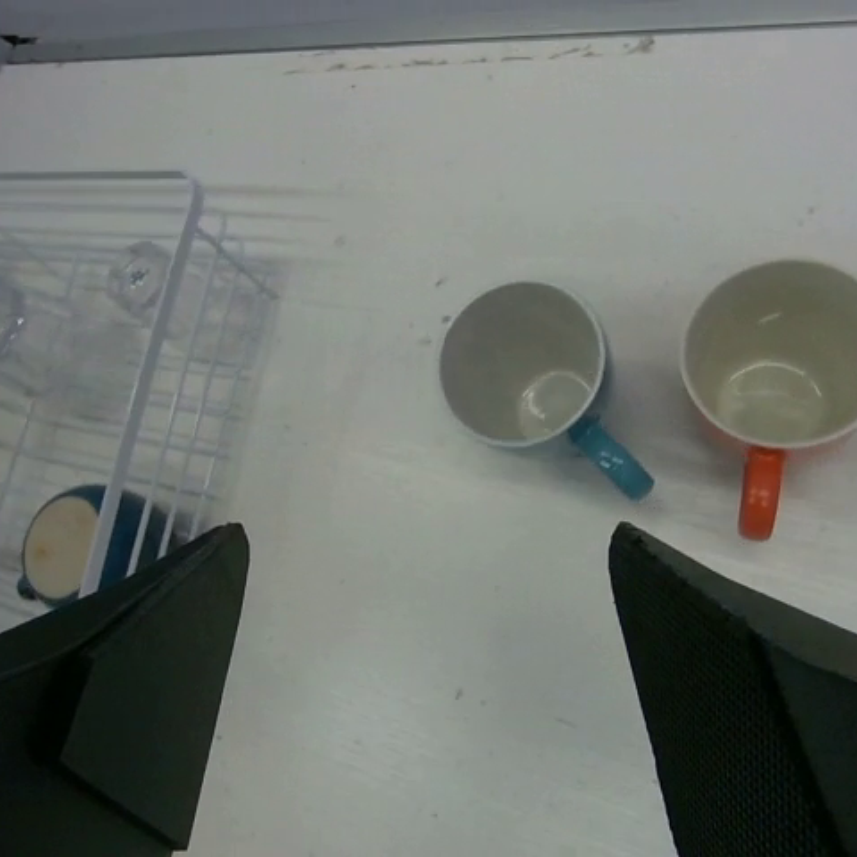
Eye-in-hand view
Which direction, as seen by the camera, would carry the light-blue mug at (525,352) toward the orange mug at (791,343) rather than away from it: left or right?
Options: left | right
right
Answer false or true: in the wrist camera view, the gripper is to the left of the light-blue mug at (525,352).
Options: false | true
true
